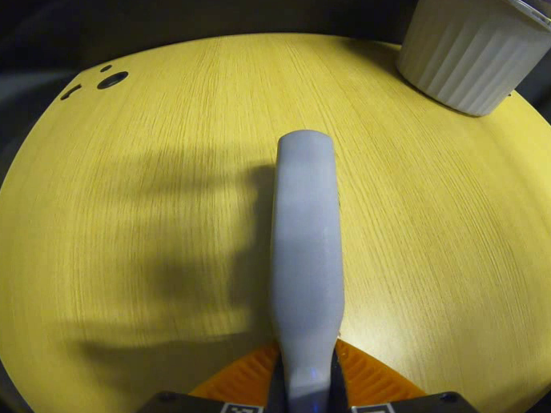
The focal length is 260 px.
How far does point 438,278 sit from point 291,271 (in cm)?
13.0

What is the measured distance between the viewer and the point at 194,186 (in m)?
0.194

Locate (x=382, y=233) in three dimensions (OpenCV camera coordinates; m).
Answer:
(0.080, 0.022, 0.178)

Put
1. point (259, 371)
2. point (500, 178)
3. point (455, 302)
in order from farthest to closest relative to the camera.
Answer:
1. point (500, 178)
2. point (455, 302)
3. point (259, 371)

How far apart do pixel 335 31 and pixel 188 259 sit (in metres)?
0.483

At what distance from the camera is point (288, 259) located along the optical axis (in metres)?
0.113

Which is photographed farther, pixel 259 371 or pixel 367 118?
pixel 367 118

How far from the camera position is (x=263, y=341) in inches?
5.46

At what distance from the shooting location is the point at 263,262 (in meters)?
0.166

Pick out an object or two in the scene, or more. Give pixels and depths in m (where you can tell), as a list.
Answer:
- pale grey broom [305,252]: 0.113 m
- yellow table [118,236]: 0.173 m
- ribbed white bin [475,44]
- yellow wood-grain desktop [158,212]: 0.183 m

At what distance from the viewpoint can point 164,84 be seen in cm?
26.8

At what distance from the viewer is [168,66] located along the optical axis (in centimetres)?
29.2

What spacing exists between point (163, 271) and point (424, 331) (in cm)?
19.2

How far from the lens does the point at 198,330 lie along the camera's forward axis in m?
0.142

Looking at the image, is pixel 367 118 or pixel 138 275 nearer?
pixel 138 275

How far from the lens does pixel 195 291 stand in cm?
15.4

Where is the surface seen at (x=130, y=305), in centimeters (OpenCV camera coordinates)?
(-10.5, 7.5, 14.7)

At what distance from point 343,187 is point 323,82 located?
0.170 m
